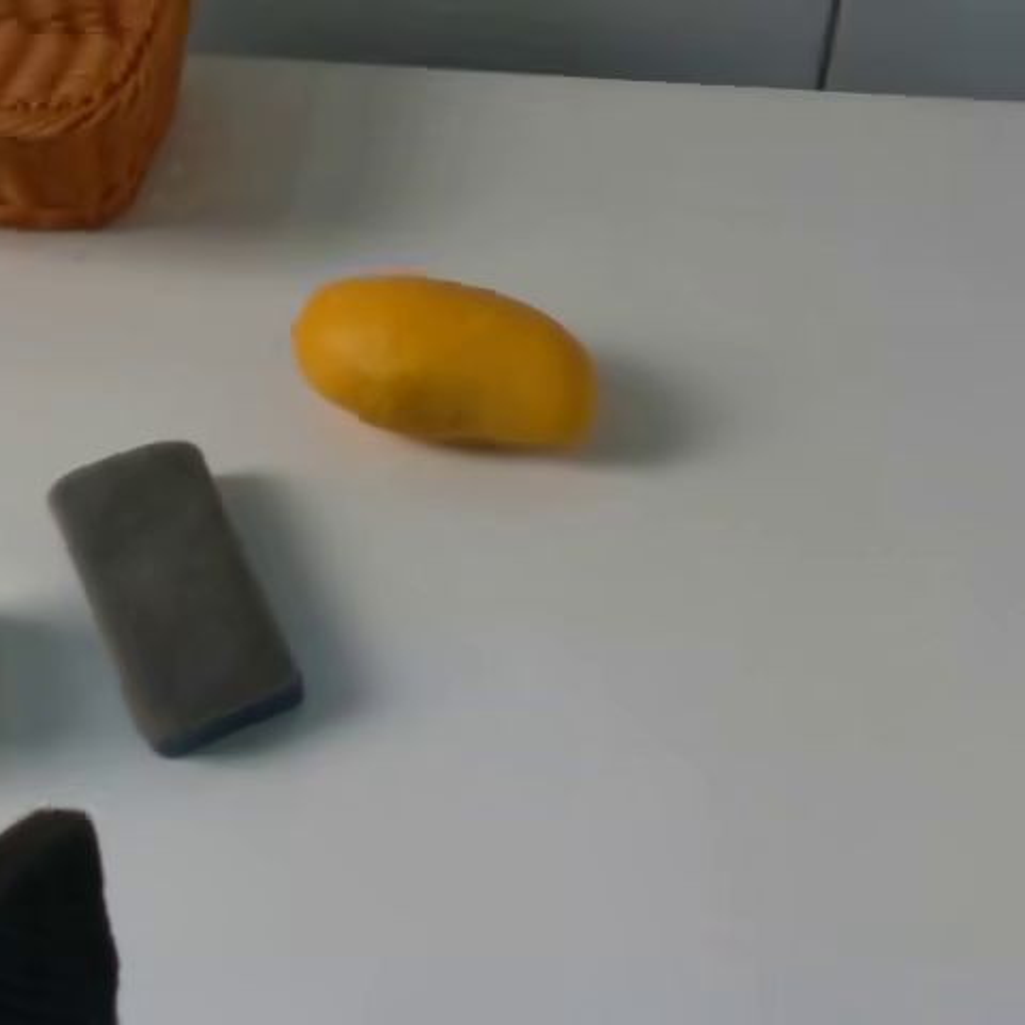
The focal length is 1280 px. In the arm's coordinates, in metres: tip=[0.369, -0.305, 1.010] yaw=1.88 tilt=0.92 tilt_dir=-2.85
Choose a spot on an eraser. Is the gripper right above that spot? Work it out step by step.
Eraser: pixel (182, 609)
Where the gripper would land: below the picture
Offset right in the picture ≈ -0.123 m
Offset up in the picture ≈ 0.155 m
Picture right, in the arm's axes = (cos(yaw), sin(yaw)) = (cos(1.88), sin(1.88)) = (-0.304, 0.953)
Picture up, in the arm's axes = (-sin(yaw), cos(yaw)) = (-0.953, -0.304)
Move = offset right * picture right + offset up * picture up = -0.123 * (-0.304, 0.953) + 0.155 * (-0.953, -0.304) = (-0.110, -0.164) m
Goal = tip + move = (0.369, -0.305) + (-0.110, -0.164) = (0.259, -0.469) m
Distance to move = sqrt((-0.110)^2 + (-0.164)^2) = 0.197 m
Lined up (within 0.02 m)? 0.197 >= 0.02, so no
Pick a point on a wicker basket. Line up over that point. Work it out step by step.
Wicker basket: pixel (24, 107)
Where the gripper would land: below the picture
Offset right in the picture ≈ -0.196 m
Offset up in the picture ≈ 0.341 m
Picture right, in the arm's axes = (cos(yaw), sin(yaw)) = (cos(1.88), sin(1.88)) = (-0.304, 0.953)
Picture up, in the arm's axes = (-sin(yaw), cos(yaw)) = (-0.953, -0.304)
Move = offset right * picture right + offset up * picture up = -0.196 * (-0.304, 0.953) + 0.341 * (-0.953, -0.304) = (-0.265, -0.290) m
Goal = tip + move = (0.369, -0.305) + (-0.265, -0.290) = (0.104, -0.595) m
Distance to move = sqrt((-0.265)^2 + (-0.290)^2) = 0.393 m
Lined up before the move (within 0.02 m)? 0.393 >= 0.02, so no
